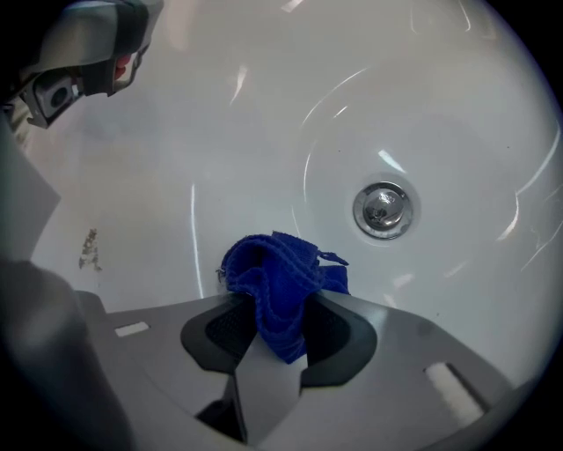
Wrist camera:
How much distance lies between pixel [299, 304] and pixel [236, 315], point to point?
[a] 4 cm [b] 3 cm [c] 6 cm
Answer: [a]
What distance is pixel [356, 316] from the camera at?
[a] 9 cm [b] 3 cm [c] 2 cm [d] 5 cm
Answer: [d]
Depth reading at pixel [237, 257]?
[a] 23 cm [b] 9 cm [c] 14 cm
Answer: [b]
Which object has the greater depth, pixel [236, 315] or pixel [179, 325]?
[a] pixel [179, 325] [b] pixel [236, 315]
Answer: [b]
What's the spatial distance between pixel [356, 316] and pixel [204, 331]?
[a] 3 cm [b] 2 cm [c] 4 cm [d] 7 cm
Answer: [d]
